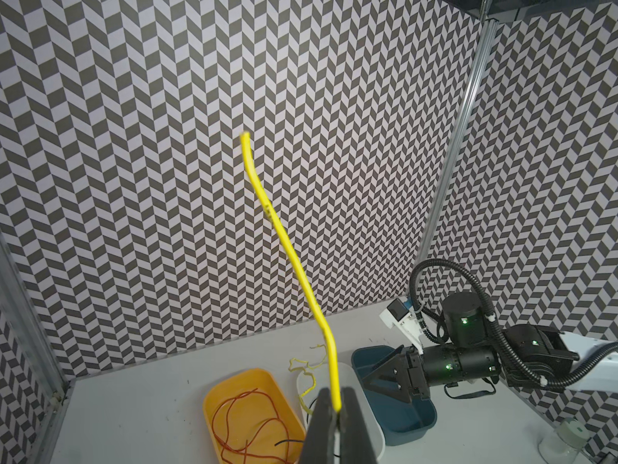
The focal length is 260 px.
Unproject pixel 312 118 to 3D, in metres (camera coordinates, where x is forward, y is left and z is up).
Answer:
(0.667, -0.016, 0.257)

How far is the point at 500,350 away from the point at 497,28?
0.852m

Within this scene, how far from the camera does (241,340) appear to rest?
33.63 inches

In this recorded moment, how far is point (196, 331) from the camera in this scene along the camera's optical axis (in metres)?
0.765

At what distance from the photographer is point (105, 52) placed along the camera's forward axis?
1.633 ft

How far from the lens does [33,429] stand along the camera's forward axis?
1.845ft

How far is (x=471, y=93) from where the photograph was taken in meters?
0.815

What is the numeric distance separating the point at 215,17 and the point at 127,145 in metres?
0.280

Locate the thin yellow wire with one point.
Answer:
[295, 261]

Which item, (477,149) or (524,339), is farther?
(477,149)

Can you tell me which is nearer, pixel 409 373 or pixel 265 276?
pixel 409 373

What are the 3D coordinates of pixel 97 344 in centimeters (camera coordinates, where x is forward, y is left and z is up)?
(66.7, 51.6, -26.4)

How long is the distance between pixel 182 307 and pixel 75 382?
30.1 centimetres

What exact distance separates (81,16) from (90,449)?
0.752 meters

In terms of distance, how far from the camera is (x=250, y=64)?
22.76 inches

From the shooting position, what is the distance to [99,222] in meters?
0.576

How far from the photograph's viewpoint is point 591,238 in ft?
1.874

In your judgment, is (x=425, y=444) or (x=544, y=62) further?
(x=544, y=62)
